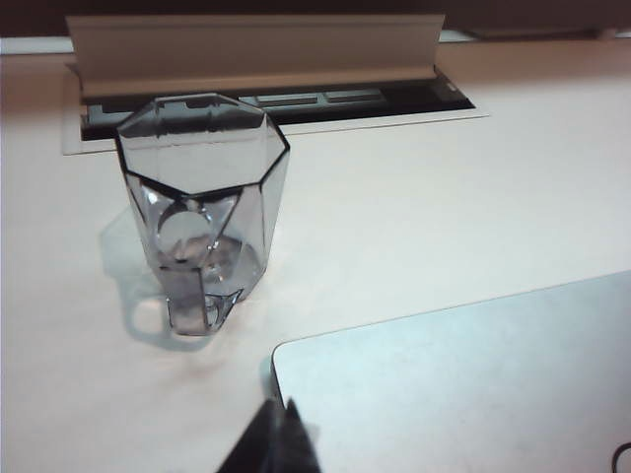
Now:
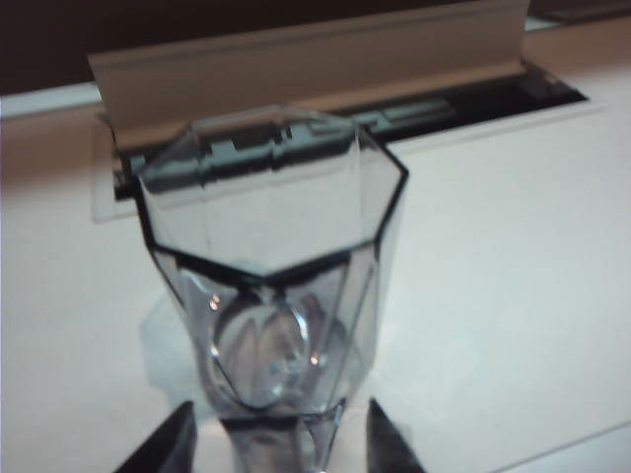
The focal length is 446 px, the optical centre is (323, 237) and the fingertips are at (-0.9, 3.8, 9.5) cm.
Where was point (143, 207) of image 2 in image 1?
[119, 146]
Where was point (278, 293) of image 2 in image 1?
[199, 205]
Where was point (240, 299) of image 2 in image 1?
[175, 205]
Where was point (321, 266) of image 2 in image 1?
[226, 192]
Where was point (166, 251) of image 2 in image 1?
[133, 174]
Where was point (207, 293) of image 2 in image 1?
[156, 201]
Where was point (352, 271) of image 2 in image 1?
[243, 198]
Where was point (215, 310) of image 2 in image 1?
[160, 211]
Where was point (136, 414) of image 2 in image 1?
[94, 291]
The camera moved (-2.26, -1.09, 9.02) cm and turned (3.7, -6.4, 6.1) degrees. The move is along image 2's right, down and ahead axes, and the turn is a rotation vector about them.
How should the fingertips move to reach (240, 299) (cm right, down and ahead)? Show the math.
Same point in image 1: (175, 205)
Lens distortion: small
With the camera's turn undone = (175, 205) rotated by (-3.7, 6.4, -6.1) degrees = (228, 247)
Shift in y = 247 - 299 = -52 px
Pixels from centre = 247 - 237 = 10 px
Depth = (focal length * move down - pixels from centre * move ahead) / shift = (446 * (-1.09) - 10 * 9.02) / (-52) = (-486.14 - 90.2) / (-52) = -576.34 / (-52) = 11.1 cm
Right of the camera = (x - centre x) * depth / focal length = (240 - 323) * 11.1 / 446 = -2.1 cm
Down from the camera = (y - centre y) * depth / focal length = (299 - 237) * 11.1 / 446 = 1.5 cm
From the fingertips = (right, down, depth) - fingertips = (-2.1, 1.5, 11.1) - (-0.9, 3.8, 9.5) = (-1.2, -2.3, 1.6) cm
Would the fingertips close on that exact spot? no
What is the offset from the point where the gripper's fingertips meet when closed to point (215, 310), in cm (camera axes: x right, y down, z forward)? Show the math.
Same point in image 1: (160, 211)
Lens distortion: small
With the camera's turn undone = (160, 211) rotated by (-3.7, 6.4, -6.1) degrees = (214, 254)
Shift in y = 254 - 310 = -56 px
Pixels from centre = 254 - 237 = 17 px
Depth = (focal length * move down - pixels from centre * move ahead) / shift = (446 * (-1.09) - 17 * 9.02) / (-56) = (-486.14 - 153.34) / (-56) = -639.48 / (-56) = 11.4 cm
Right of the camera = (x - centre x) * depth / focal length = (215 - 323) * 11.4 / 446 = -2.8 cm
Down from the camera = (y - centre y) * depth / focal length = (310 - 237) * 11.4 / 446 = 1.9 cm
From the fingertips = (right, down, depth) - fingertips = (-2.8, 1.9, 11.4) - (-0.9, 3.8, 9.5) = (-1.9, -1.9, 1.9) cm
Would the fingertips close on that exact spot? no
